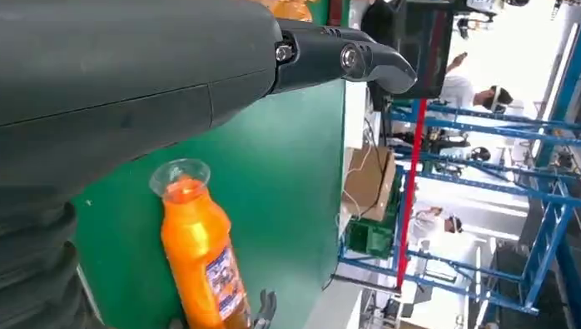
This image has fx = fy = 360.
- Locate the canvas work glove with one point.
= not found
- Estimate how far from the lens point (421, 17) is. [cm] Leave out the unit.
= 167
